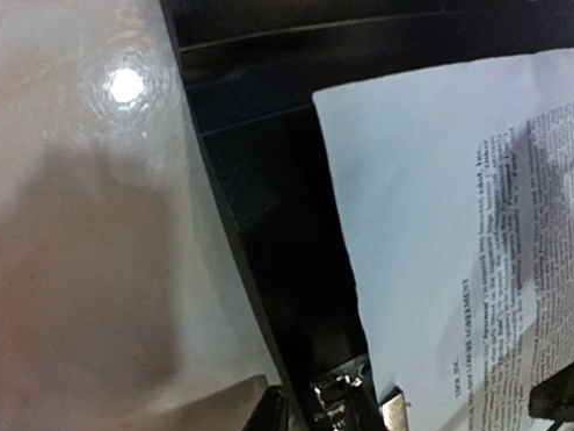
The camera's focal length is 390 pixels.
- Where along the depth axis is the point at (181, 174), counting from the camera in m? No need to be exact. Just the number.
= 0.09
- What's the camera depth reading for the point at (409, 51) in m? No need to be exact. Just the number.
= 0.10
- If I'm looking through this camera, how far away is the point at (546, 258) in m? No need to be exact. Just the number.
= 0.14
